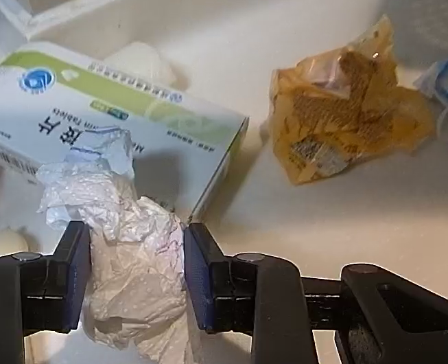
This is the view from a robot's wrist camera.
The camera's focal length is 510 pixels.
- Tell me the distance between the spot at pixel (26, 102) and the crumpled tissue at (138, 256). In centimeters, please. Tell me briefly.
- Best guess: 14.5 cm.
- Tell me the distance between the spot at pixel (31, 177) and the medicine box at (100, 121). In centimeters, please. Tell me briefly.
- Best guess: 4.5 cm.
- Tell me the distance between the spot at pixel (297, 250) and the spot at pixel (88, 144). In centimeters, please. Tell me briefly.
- Best guess: 10.6 cm.
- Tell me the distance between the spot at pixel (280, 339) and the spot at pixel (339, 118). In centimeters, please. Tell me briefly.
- Best guess: 16.8 cm.
